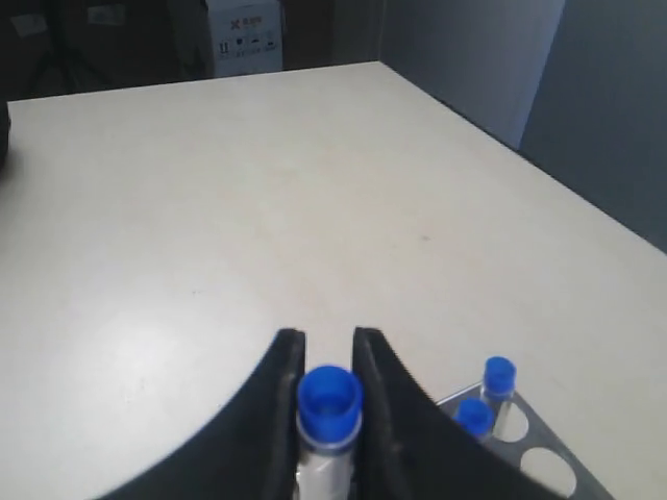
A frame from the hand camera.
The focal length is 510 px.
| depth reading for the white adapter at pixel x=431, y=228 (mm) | not in this picture |
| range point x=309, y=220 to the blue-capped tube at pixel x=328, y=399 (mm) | 379 |
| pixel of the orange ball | orange ball not visible |
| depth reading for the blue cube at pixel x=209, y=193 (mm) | blue cube not found |
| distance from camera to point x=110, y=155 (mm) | 526 |
